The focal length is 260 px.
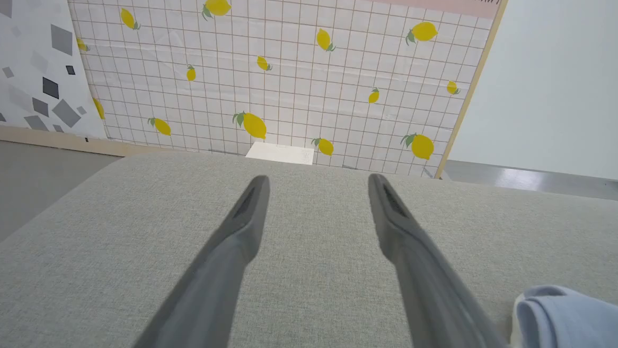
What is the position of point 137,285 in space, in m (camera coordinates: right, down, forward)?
(-0.144, 0.094, 0.216)

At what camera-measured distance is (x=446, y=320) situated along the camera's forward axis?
0.216ft

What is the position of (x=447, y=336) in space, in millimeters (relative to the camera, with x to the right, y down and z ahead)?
(34, 40, 63)

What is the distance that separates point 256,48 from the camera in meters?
0.764

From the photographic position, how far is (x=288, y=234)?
0.910ft

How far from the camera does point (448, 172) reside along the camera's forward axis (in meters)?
1.150

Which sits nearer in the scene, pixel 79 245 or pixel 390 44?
pixel 79 245

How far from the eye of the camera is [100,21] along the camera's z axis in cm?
74.2

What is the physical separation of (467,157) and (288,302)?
1.133 metres

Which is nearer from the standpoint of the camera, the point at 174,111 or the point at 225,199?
the point at 225,199

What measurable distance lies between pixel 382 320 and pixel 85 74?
1129 mm

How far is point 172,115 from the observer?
35.65 inches

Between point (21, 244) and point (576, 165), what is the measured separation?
5.503 ft

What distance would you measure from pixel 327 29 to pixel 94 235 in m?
0.722

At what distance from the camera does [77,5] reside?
2.349ft

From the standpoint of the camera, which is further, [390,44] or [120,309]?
[390,44]

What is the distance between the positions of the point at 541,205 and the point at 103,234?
0.571m

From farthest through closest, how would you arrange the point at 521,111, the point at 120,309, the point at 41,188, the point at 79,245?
1. the point at 521,111
2. the point at 41,188
3. the point at 79,245
4. the point at 120,309

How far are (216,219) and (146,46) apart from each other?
2.557ft

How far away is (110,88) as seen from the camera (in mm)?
863

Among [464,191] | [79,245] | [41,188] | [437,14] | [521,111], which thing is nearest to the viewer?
[79,245]

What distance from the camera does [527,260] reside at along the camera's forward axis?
27.3cm

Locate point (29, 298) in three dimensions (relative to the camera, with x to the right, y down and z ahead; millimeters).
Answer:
(-227, 102, 198)
